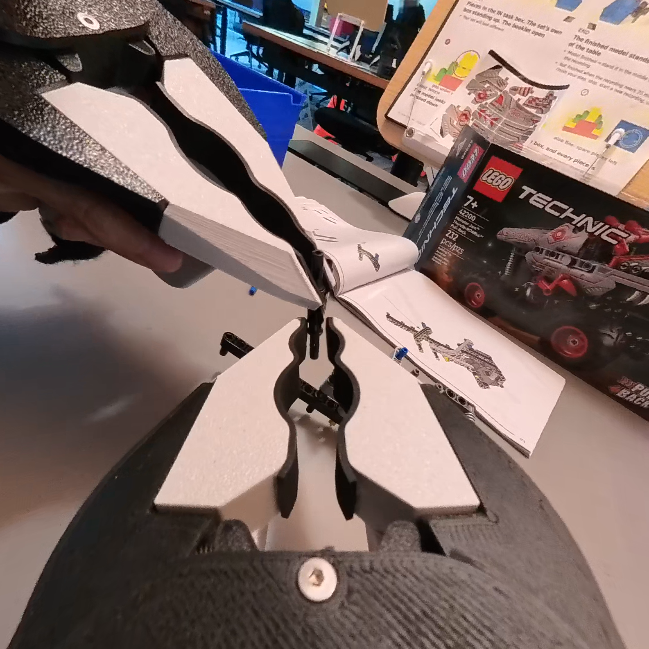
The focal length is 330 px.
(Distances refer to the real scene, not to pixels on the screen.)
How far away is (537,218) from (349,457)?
32.1 cm

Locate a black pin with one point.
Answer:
(313,335)

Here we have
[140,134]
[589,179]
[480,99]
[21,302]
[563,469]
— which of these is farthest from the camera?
[480,99]

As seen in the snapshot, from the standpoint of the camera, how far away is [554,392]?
0.975 feet

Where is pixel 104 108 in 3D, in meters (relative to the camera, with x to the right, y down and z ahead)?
(-0.066, -0.064, 0.103)

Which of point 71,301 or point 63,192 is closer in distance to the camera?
point 63,192

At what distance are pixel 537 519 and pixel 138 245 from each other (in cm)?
13.8

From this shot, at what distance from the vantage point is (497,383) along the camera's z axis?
283 mm

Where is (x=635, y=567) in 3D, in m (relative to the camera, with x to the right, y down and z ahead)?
(0.185, 0.146, 0.189)

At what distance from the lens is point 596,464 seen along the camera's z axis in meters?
0.245

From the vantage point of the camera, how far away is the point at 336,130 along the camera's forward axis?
2.244 metres

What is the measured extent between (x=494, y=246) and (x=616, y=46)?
25.4 cm

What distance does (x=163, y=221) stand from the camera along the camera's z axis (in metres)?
0.106

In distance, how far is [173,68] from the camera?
0.128 meters

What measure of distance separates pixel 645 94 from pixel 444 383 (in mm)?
375

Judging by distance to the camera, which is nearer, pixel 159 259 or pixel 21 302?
pixel 159 259

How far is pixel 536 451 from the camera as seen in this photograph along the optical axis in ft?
0.780

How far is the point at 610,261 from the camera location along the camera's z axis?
28.6 centimetres
